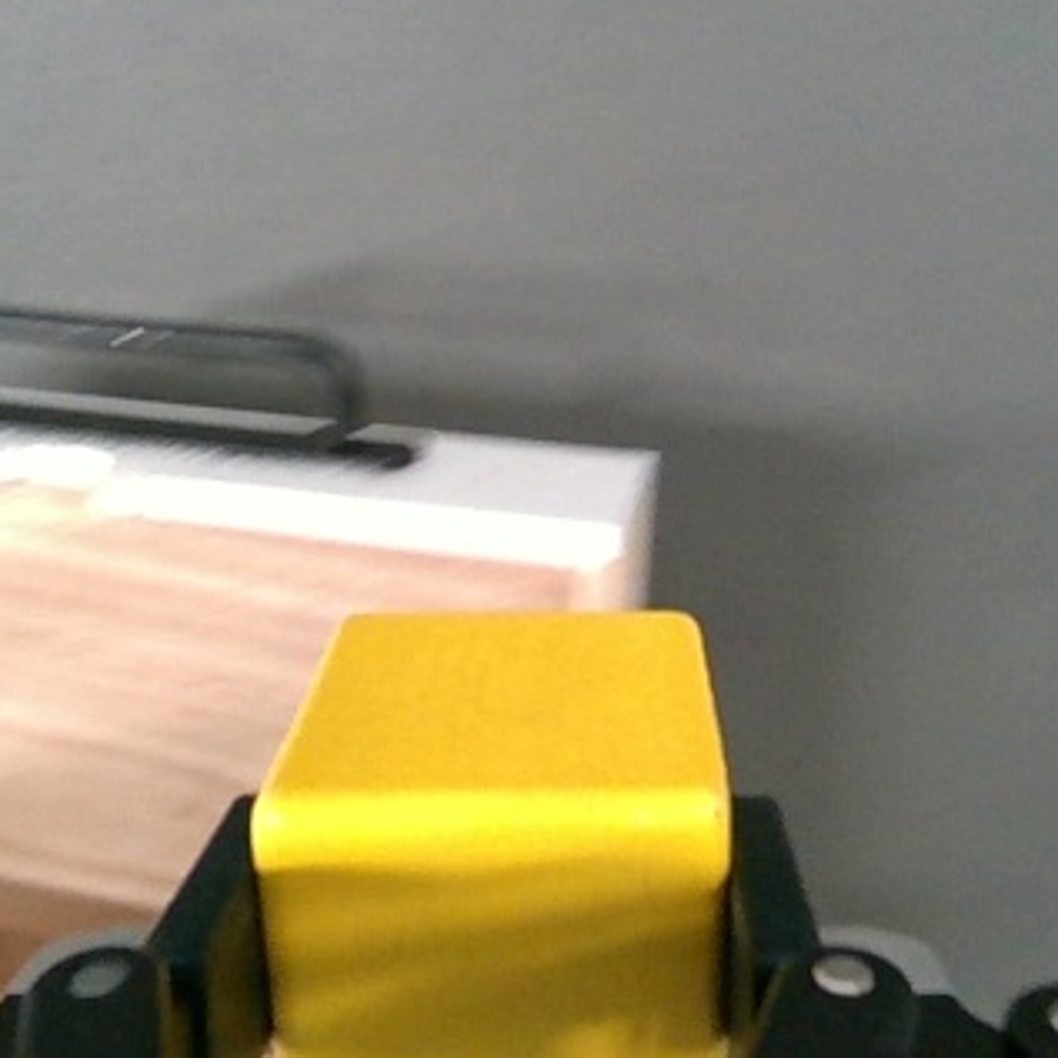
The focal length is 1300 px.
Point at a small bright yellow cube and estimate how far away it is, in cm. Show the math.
Pixel: (492, 829)
Edge pixels: (261, 897), (722, 897)
Apparent span = 722 - 261 = 461 px
True span ≈ 4.7 cm
Distance from the camera = focal length · true span / apparent span = 1300 · 4.7 / 461 = 13.3 cm
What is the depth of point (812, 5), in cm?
44.4
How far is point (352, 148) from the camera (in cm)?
48.4
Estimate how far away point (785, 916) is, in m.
0.129
